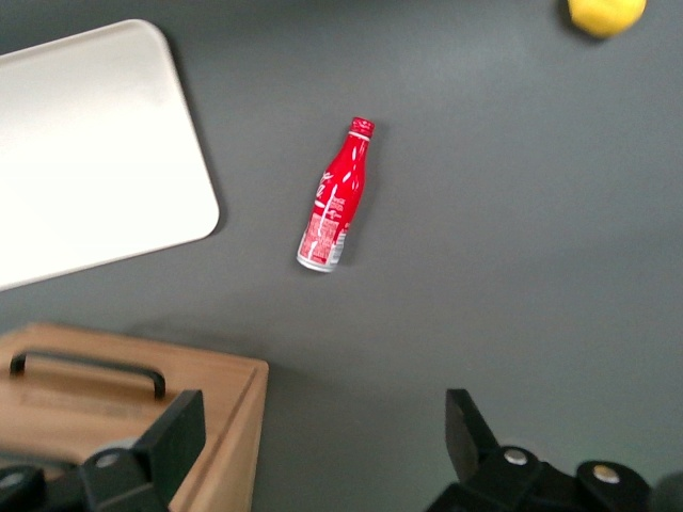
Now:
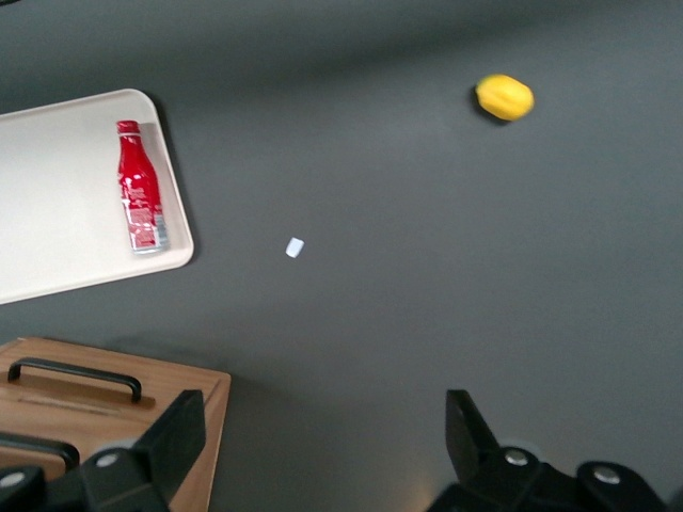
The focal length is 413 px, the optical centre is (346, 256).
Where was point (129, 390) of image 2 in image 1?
[150, 386]
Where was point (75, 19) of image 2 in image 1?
out of view
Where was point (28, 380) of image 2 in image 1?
[34, 376]
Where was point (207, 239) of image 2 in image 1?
[235, 203]
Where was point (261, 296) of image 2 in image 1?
[302, 269]
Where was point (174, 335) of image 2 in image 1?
[201, 318]
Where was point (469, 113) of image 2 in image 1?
[555, 29]
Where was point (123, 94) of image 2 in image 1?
[128, 26]
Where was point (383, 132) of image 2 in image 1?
[446, 61]
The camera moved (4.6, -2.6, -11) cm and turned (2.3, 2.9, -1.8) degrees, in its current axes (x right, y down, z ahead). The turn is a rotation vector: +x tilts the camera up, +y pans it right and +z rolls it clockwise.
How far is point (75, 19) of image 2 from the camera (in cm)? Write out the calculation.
In image 1: out of view, so can't triangulate
Depth: about 57.5 cm
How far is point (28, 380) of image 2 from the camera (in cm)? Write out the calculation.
In image 1: (34, 376)
Lens distortion: small
Without the rotation = (34, 376) rotated by (-2.3, -2.9, 1.8) degrees = (-9, 389)
Disparity in x = -9 - 28 = -37 px
Pixels from centre = -9 - 346 = -355 px
Depth = (focal length * move right - pixels from centre * move ahead) / disparity = (413 * 4.6 - (-355) * (-11)) / (-37) = (1899.8 - 3905) / (-37) = -2005.2 / (-37) = 54.2 cm
